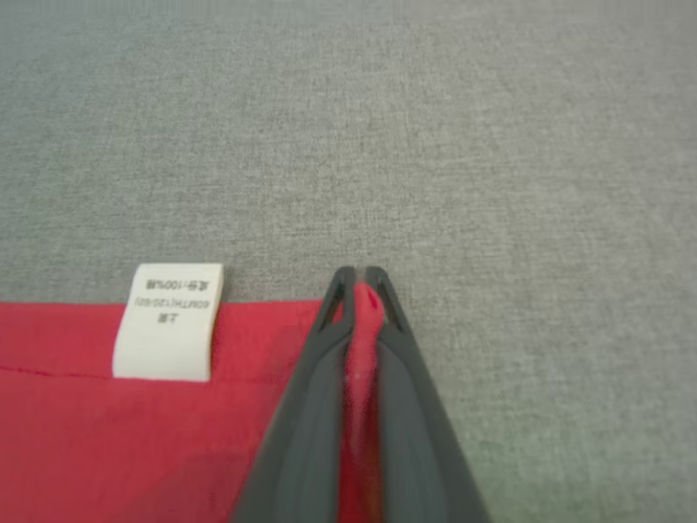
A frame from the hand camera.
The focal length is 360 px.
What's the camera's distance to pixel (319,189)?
~11.6 centimeters
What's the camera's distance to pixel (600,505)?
~8.1 centimeters
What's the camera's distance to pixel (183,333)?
~9.4 centimeters
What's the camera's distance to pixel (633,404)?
~8.9 centimeters
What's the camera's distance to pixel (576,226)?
~10.7 centimeters
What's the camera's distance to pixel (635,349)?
~9.3 centimeters
